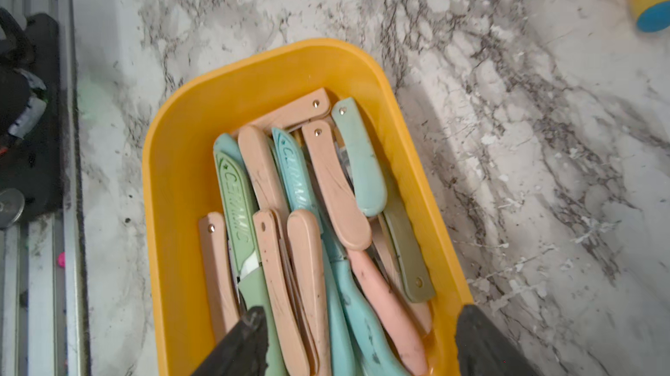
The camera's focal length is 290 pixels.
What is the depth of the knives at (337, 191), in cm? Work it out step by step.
Actual size ≈ 9.6 cm
Edges: (311, 122), (360, 250)
Apparent size = √((360 − 311)² + (250 − 122)²) = 137 px
Depth = focal length × actual size / apparent size = 290 × 9.6 / 137 = 20.3 cm
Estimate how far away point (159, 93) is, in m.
0.27
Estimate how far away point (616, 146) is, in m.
0.23
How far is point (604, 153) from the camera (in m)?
0.23
